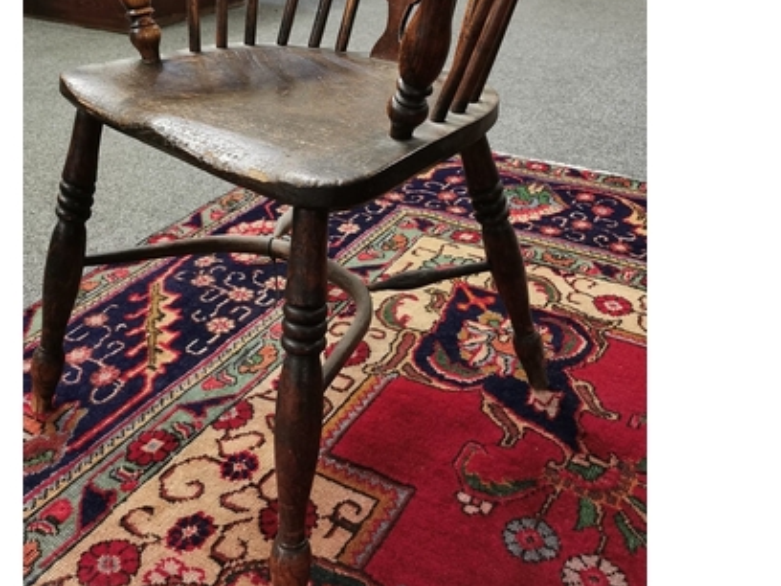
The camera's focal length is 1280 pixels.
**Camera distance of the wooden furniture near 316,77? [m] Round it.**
1.5

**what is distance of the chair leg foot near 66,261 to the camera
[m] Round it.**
1.5

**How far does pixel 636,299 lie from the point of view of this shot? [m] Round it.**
1.8

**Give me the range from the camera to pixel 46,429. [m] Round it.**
1.6

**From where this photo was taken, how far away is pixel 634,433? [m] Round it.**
1.6

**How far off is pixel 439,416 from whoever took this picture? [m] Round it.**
1.6

